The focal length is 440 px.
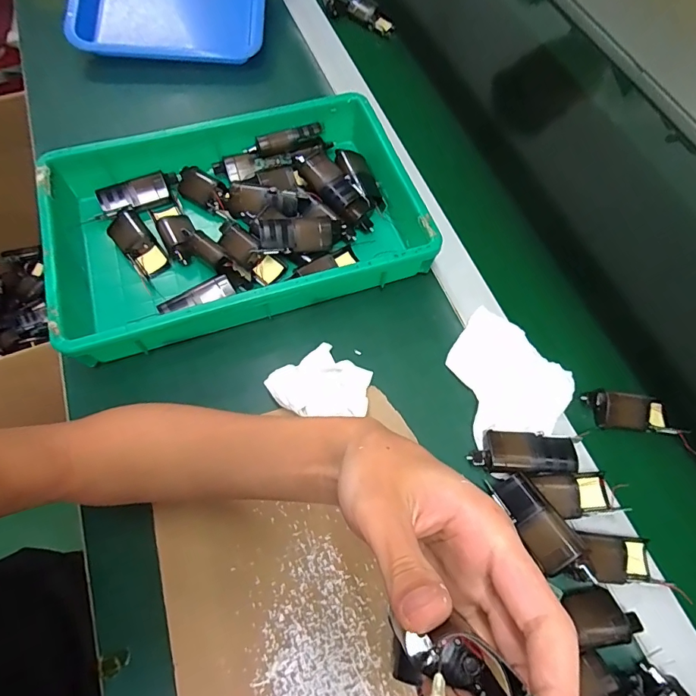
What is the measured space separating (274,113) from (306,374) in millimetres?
316

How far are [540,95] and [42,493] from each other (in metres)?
1.463

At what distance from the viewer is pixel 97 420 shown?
326 mm

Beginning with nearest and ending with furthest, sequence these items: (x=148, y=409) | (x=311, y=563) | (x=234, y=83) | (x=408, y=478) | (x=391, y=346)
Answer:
(x=408, y=478) < (x=148, y=409) < (x=311, y=563) < (x=391, y=346) < (x=234, y=83)

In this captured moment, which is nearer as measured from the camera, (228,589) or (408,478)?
(408,478)

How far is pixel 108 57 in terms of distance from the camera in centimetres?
62.9

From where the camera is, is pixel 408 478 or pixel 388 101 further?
pixel 388 101

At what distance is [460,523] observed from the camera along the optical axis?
18.4 centimetres

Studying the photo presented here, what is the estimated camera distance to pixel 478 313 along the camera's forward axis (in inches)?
18.54

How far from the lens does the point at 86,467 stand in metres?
0.302

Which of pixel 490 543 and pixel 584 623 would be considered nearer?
pixel 490 543

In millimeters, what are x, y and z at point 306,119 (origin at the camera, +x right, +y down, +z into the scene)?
(-50, -274, 529)

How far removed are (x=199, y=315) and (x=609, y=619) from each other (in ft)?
1.371

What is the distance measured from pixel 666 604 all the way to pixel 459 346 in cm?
27.2

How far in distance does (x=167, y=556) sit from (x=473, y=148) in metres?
0.934

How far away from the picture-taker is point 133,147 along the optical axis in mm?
489

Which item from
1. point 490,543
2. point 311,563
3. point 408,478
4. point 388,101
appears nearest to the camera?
point 490,543

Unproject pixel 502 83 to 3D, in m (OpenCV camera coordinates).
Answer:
(0.465, -0.798, 1.328)

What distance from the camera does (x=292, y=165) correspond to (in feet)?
1.760

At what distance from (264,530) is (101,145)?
1.448ft

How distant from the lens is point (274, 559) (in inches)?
14.35

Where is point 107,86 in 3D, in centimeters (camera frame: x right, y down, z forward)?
(-35.2, -38.3, 64.4)

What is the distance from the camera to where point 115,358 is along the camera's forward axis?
0.436 metres
